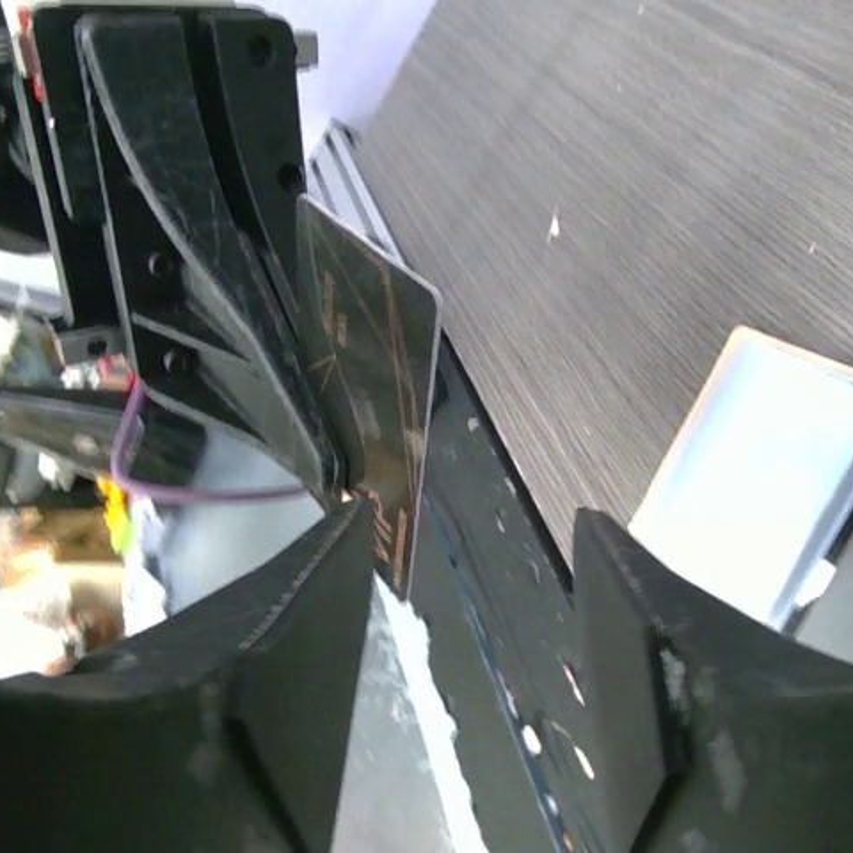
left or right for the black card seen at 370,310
left
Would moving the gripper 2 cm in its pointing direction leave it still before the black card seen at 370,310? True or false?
true
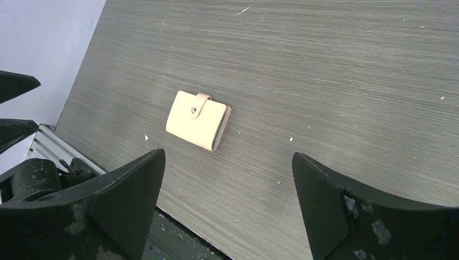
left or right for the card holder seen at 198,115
left
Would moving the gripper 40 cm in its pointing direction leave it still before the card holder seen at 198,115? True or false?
false
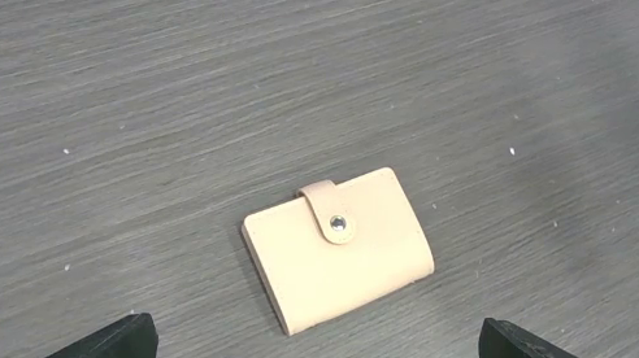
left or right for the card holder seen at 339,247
right
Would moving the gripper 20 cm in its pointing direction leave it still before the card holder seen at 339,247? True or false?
false
